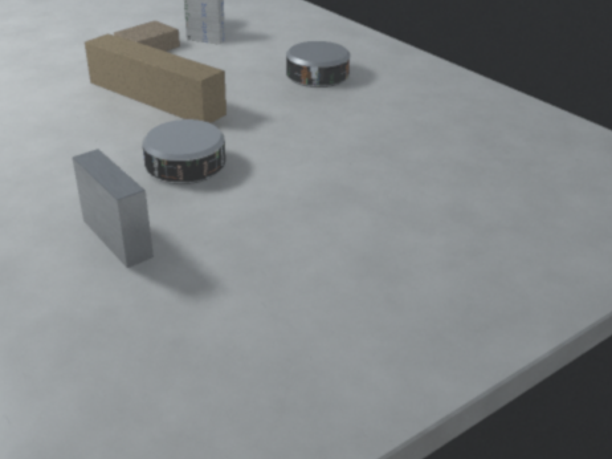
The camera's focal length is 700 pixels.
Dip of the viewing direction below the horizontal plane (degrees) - 35°
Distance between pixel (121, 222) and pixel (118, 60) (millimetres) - 356 millimeters
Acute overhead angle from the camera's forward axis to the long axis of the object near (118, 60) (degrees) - 55°
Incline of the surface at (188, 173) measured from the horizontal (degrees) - 90°
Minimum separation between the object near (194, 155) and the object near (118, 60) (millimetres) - 47 millimeters
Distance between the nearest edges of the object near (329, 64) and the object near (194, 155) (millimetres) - 197 millimeters
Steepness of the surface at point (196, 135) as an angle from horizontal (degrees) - 0°
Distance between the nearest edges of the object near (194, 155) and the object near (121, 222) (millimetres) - 67 millimeters
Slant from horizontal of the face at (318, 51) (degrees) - 0°
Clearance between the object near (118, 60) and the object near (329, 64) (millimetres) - 122 millimeters
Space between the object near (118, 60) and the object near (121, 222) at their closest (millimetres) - 193 millimeters
